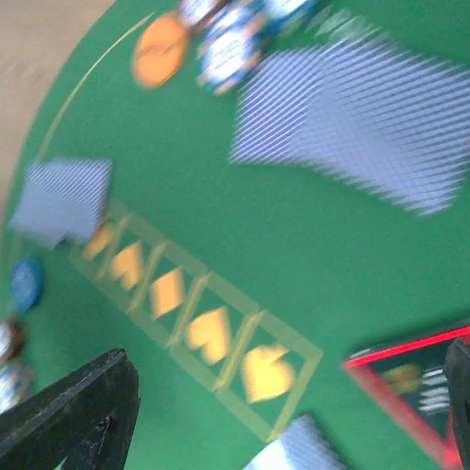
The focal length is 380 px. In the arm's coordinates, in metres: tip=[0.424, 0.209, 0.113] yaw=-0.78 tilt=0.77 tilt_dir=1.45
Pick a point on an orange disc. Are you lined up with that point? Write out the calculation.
Orange disc: pixel (162, 48)
Going straight down, the gripper lands at: (398, 327)
Offset right in the image ~ -0.156 m
Offset up in the image ~ 0.188 m
Image right, in the arm's axes = (cos(yaw), sin(yaw)) = (cos(-0.78), sin(-0.78)) = (0.711, -0.703)
Image up, in the arm's axes = (-sin(yaw), cos(yaw)) = (0.703, 0.711)
Move = offset right * image right + offset up * image up = -0.156 * (0.711, -0.703) + 0.188 * (0.703, 0.711) = (0.021, 0.243) m
New position = tip + move = (0.424, 0.209) + (0.021, 0.243) = (0.445, 0.452) m
Length of the move = sqrt(0.021**2 + 0.243**2) = 0.244 m
Lined up (within 0.02 m)? 0.244 >= 0.02, so no
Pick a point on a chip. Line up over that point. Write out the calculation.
Chip: pixel (28, 278)
Going straight down, the gripper lands at: (398, 327)
Offset right in the image ~ -0.324 m
Offset up in the image ~ 0.027 m
Image right, in the arm's axes = (cos(yaw), sin(yaw)) = (cos(-0.78), sin(-0.78)) = (0.711, -0.703)
Image up, in the arm's axes = (-sin(yaw), cos(yaw)) = (0.703, 0.711)
Move = offset right * image right + offset up * image up = -0.324 * (0.711, -0.703) + 0.027 * (0.703, 0.711) = (-0.211, 0.247) m
New position = tip + move = (0.424, 0.209) + (-0.211, 0.247) = (0.213, 0.456) m
Length of the move = sqrt((-0.211)**2 + 0.247**2) = 0.325 m
Lined up before moving (within 0.02 m)? 0.325 >= 0.02, so no
